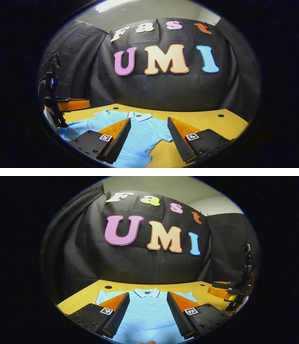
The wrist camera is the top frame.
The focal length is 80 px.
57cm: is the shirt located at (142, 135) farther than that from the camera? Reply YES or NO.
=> NO
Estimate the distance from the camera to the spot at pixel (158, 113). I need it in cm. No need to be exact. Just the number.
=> 53
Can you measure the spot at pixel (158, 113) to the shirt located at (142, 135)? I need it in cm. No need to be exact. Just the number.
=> 29
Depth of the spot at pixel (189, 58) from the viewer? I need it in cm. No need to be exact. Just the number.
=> 53
